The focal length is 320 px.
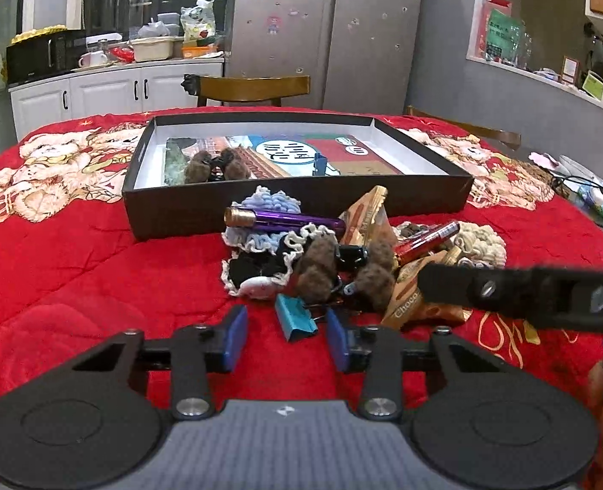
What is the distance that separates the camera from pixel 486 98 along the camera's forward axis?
1.07 m

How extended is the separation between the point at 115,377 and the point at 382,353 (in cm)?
7.3

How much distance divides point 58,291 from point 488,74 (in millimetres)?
1477

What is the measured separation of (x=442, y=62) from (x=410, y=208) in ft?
4.63

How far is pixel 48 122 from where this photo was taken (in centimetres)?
129.8

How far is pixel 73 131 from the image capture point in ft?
1.35

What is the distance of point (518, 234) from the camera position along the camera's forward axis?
28.4cm

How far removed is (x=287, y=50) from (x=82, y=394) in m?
1.46

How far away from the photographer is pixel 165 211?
0.668ft

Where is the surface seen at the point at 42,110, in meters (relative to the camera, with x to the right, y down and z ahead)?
(-1.469, -0.763, 1.241)

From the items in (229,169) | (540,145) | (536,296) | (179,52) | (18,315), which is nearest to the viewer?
(536,296)

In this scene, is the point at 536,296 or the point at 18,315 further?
the point at 18,315

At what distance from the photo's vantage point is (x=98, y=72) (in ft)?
4.13

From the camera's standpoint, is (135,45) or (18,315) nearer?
(18,315)

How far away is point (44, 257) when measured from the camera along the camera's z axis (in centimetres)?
17.8

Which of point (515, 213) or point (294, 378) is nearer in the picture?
point (294, 378)

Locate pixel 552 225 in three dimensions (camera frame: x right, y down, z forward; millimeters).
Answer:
(329, -23, 321)

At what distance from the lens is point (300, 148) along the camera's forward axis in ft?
1.24

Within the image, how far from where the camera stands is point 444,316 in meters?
0.17

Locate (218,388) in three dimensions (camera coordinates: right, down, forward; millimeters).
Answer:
(-37, 66, 131)

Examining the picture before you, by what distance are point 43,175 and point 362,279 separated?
14.40 inches

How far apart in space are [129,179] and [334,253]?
165mm

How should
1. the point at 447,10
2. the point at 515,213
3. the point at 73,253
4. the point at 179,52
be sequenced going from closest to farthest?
the point at 73,253 → the point at 515,213 → the point at 447,10 → the point at 179,52
